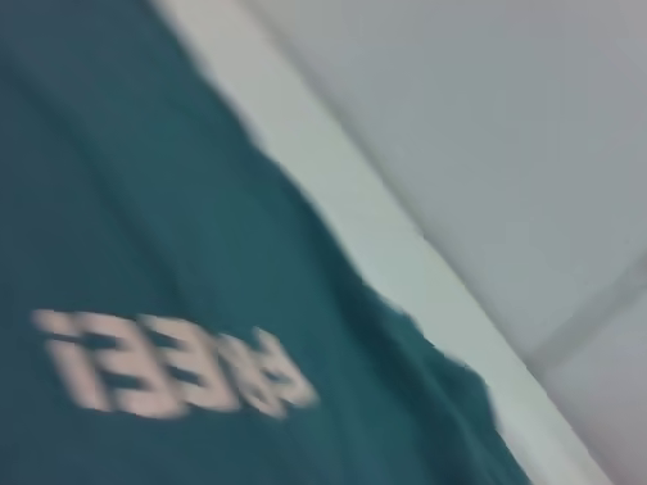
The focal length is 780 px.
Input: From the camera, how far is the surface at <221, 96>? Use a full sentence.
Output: The surface at <221, 96> has a depth from the camera of 71.4 centimeters.
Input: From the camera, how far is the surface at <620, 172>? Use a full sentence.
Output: In this image, the depth of the surface at <620, 172> is roughly 85.1 centimeters.
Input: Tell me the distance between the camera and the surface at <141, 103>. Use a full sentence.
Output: The surface at <141, 103> has a depth from the camera of 57.8 centimeters.
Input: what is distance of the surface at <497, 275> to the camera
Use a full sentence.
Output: The surface at <497, 275> appears at a camera distance of 91.2 centimeters.
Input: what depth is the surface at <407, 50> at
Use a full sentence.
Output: Relative to the camera, the surface at <407, 50> sits at a depth of 99.3 centimeters.
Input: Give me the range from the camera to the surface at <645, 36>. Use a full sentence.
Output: From the look of it, the surface at <645, 36> is 84.5 centimeters from the camera.
